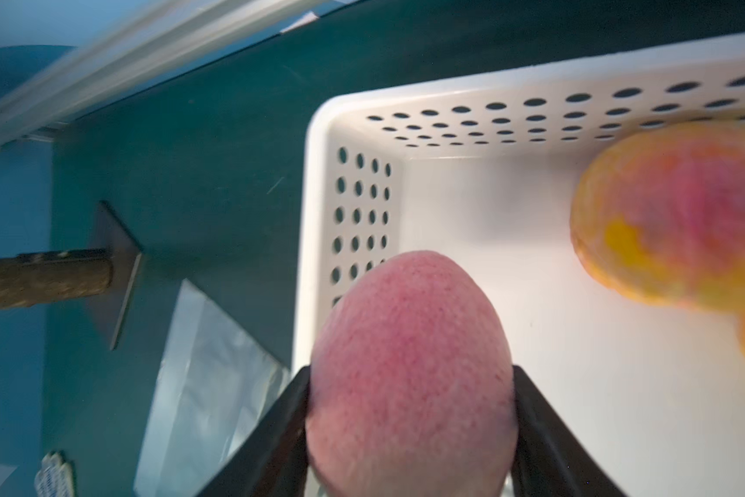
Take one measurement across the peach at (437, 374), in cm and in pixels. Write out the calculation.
True span ≈ 5.4 cm
Opposite edges: (311, 374), (512, 374)
Span in the image = 512 - 311 = 201 px
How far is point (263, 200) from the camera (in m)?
0.28
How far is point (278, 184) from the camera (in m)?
0.27
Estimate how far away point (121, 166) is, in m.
0.41
